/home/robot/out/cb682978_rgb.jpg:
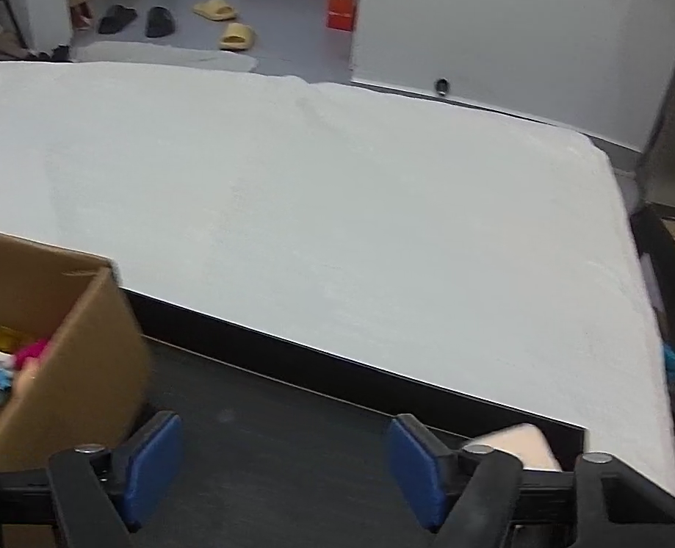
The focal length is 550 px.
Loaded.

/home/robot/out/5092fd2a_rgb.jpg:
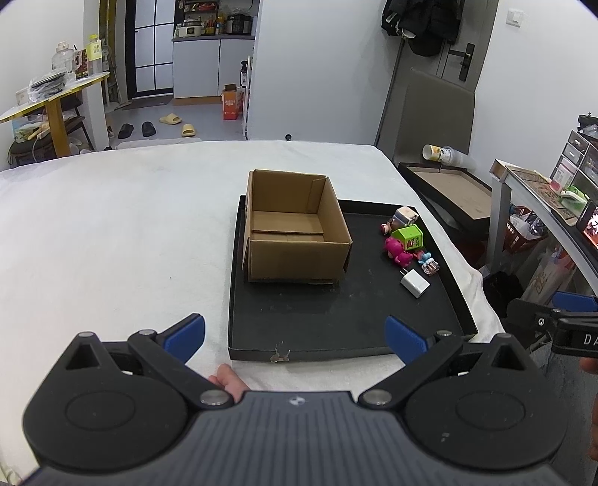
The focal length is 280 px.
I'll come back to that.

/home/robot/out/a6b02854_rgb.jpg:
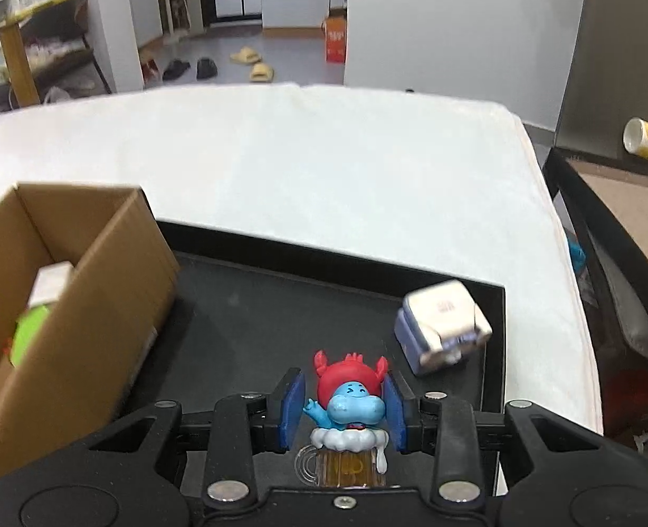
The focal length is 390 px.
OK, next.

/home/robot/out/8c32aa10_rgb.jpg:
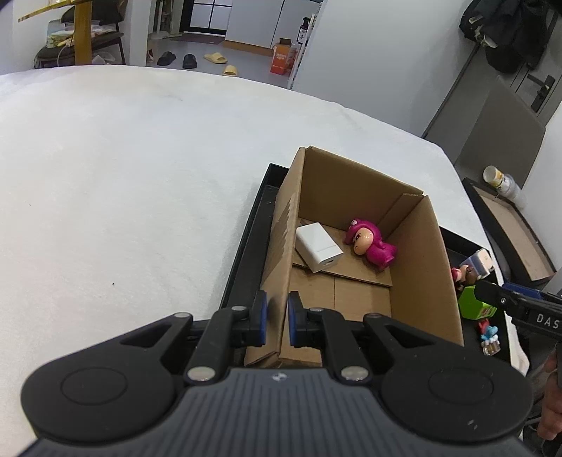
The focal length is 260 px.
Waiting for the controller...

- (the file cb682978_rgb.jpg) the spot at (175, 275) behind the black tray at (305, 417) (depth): 7.8 centimetres.
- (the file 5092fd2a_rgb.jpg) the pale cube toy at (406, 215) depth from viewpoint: 58.8 centimetres.
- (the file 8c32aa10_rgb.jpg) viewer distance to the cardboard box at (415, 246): 26.0 centimetres.
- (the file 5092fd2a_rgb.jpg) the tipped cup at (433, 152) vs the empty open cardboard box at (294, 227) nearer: The empty open cardboard box.
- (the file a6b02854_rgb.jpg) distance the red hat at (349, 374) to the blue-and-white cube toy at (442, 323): 10.5 centimetres.
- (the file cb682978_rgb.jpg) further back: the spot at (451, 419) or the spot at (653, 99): The spot at (653, 99).
